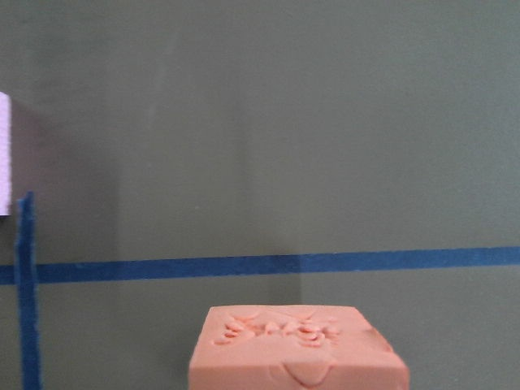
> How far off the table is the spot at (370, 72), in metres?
About 0.000 m.
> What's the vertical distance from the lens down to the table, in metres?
About 0.201 m.
